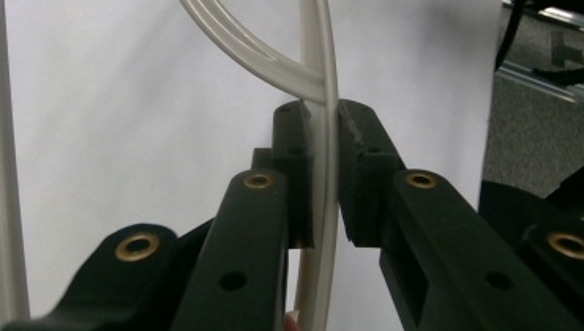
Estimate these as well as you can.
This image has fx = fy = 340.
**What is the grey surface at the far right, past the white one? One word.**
Floor

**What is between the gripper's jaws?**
Pale flexible tubing

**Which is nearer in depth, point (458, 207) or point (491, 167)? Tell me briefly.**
It looks like point (458, 207) is nearer.

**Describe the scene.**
A black two-jaw gripper reaches over a white surface, with pale, flexible tubing between its jaws. The tubing curves off toward the top of the view, and another pale length runs along the left edge. Grey flooring and some dark items are visible on the right.

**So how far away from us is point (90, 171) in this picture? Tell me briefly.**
That's 22.4 cm.

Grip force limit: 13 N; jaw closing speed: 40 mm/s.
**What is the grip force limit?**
The grip force limit is 13 N.

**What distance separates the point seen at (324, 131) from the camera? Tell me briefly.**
Its depth is about 10.9 cm.

